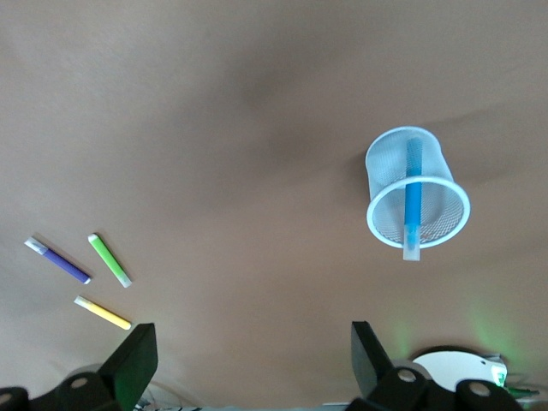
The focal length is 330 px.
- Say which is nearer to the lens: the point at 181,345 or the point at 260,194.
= point at 260,194
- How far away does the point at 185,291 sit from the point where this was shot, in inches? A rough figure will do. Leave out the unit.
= 25
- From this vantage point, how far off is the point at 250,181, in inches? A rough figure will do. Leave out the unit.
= 17
